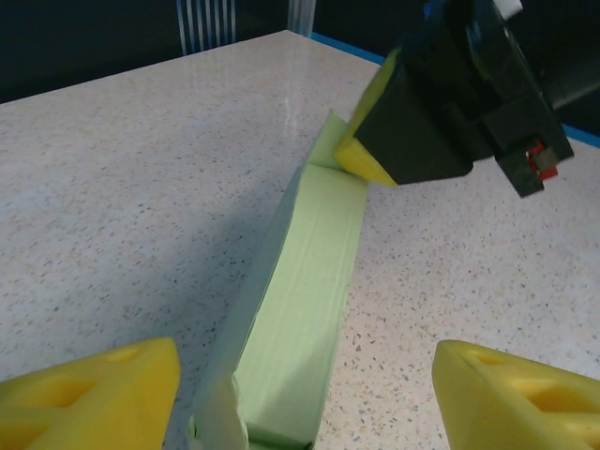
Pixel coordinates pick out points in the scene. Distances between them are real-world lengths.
Prompt: What's the as-the-crow-flies distance from the spot at 95,398 to the spot at 488,238?
Response: 34.8 cm

Prompt: Which one is more in the foreground, the spot at 488,238 or the spot at 170,136?
Response: the spot at 488,238

Prompt: The spot at 95,398 closer than 10 cm to the lens? Yes or no?
Response: yes

